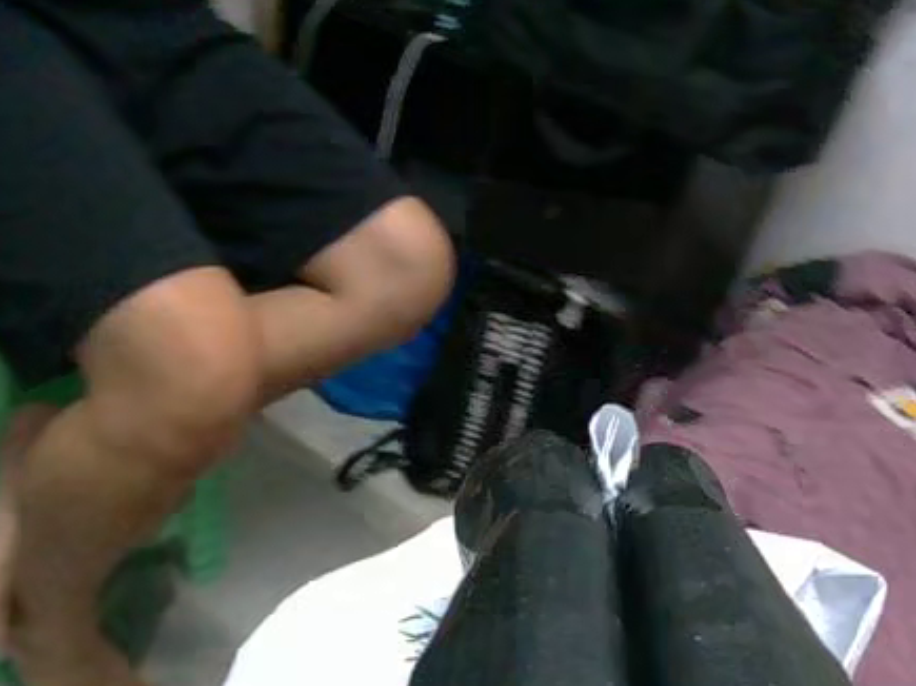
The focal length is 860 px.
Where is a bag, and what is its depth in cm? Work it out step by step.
Pixel: (727, 47)
Endpoints: (491, 56), (866, 56)
Size in the image = 866 - 491 = 375 px
Physical size ≈ 42.3 cm
Distance from the camera = focal length · physical size / size in the image = 860 · 42.3 / 375 = 97.0 cm
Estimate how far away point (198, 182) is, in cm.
80.9
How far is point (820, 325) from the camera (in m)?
1.097
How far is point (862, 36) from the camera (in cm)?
91.2
